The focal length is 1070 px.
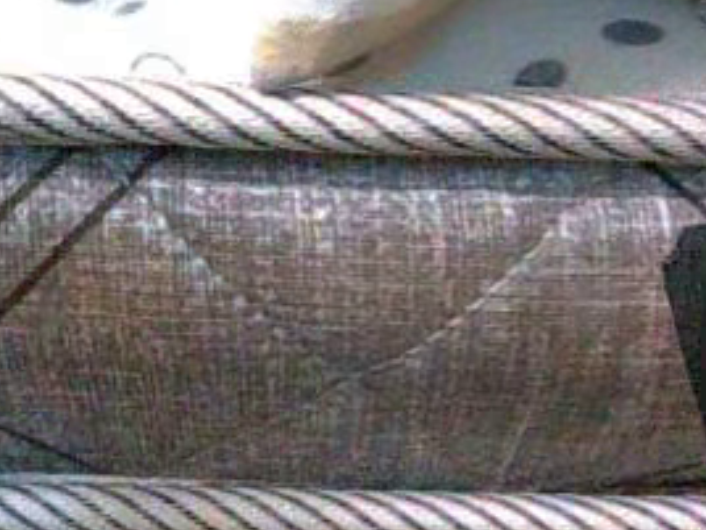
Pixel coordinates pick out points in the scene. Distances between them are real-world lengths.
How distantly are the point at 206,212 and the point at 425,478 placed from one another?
66 millimetres

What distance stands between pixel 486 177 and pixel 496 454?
5.1 cm

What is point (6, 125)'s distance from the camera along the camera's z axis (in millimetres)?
133

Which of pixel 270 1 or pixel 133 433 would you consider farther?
pixel 133 433

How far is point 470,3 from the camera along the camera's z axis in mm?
159

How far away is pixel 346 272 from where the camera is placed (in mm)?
147

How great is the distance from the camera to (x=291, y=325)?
150mm

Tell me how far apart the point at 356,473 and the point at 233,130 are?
6.8 centimetres

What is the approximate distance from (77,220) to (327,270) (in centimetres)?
3.4

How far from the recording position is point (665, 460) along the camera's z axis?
0.181 meters

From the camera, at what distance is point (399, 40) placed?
152mm

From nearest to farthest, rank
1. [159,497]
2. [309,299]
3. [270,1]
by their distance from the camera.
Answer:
[270,1]
[309,299]
[159,497]

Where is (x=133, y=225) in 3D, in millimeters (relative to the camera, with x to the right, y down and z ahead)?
(-29, -5, 141)

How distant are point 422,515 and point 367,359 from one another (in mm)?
36

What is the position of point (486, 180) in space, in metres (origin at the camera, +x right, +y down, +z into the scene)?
(0.018, -0.012, 0.148)

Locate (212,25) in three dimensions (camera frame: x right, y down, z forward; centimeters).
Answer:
(-2.0, -3.4, 15.0)

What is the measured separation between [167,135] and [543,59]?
56 millimetres

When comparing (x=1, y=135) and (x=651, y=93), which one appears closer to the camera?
(x=1, y=135)

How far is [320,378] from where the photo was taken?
159 mm

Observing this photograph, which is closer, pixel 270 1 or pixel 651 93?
pixel 270 1

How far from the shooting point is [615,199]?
151 mm

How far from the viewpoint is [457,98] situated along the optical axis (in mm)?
140

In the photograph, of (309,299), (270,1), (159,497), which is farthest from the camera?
(159,497)
